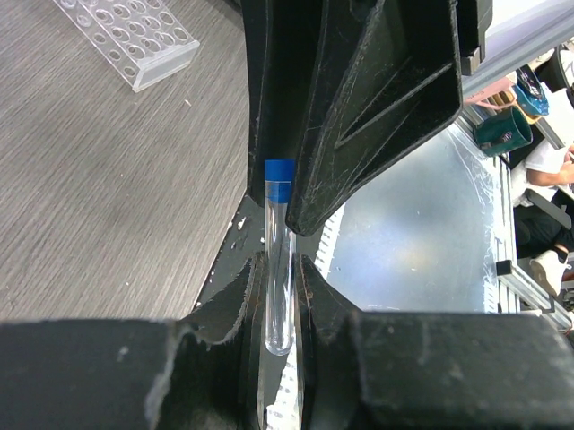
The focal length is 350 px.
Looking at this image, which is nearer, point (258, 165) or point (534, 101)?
point (258, 165)

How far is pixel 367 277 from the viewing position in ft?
1.451

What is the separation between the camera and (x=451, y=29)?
0.109 metres

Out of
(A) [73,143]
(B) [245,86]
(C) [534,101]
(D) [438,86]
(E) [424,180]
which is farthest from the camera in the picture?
(C) [534,101]

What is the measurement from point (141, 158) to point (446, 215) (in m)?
0.504

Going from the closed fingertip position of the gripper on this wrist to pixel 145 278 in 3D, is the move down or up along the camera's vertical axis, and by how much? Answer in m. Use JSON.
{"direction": "down", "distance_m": 0.032}

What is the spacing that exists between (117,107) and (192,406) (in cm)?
33.4

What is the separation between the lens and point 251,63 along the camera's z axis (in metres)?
0.135

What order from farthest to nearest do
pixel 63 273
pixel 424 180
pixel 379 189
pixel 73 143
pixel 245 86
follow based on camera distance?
pixel 424 180 > pixel 379 189 > pixel 245 86 > pixel 73 143 > pixel 63 273

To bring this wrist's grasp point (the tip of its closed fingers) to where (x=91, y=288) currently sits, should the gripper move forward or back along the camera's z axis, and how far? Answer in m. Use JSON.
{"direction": "forward", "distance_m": 0.113}

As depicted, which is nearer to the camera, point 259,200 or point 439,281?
point 259,200

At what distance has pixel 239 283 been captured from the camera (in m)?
0.104

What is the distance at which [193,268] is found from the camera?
12.37 inches

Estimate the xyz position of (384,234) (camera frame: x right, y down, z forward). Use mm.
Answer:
(134, 24, 489)

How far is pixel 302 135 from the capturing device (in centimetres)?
12.1

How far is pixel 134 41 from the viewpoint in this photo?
31.3cm

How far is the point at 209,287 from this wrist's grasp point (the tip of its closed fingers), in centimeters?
18.7

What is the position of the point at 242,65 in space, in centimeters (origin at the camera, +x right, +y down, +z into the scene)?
(-5.5, -18.5, 42.8)

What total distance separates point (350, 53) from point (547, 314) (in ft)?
2.637

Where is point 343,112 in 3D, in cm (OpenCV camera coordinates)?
(1.9, -3.5, 11.7)

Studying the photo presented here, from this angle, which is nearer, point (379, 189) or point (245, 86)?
point (245, 86)

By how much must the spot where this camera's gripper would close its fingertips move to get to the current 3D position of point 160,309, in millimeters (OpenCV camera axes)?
(-101, 58, 138)

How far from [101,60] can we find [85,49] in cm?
1.5

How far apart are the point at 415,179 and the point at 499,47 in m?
0.249

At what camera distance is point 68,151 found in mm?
281

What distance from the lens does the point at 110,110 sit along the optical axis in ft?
1.027
